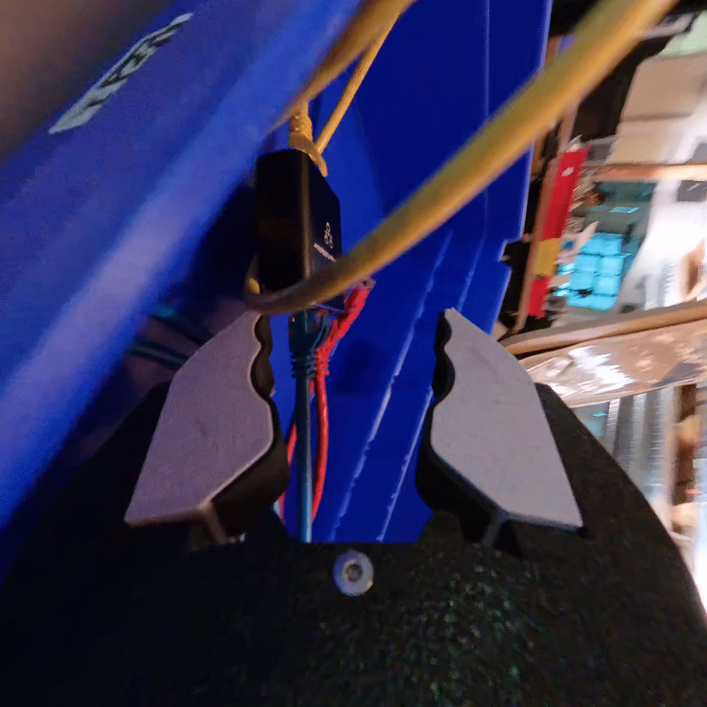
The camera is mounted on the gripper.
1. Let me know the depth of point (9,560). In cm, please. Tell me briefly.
The distance between the lens and point (9,560) is 10.7 centimetres.
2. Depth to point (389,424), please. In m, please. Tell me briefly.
Point (389,424) is at a depth of 0.219 metres.
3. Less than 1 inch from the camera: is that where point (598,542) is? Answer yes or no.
no
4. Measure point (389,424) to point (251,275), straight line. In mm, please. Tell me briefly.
The distance of point (389,424) from point (251,275) is about 131 millimetres.
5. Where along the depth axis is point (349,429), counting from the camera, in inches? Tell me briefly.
Measured from the camera, point (349,429) is 8.7 inches away.
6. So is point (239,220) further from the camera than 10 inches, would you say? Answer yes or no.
no
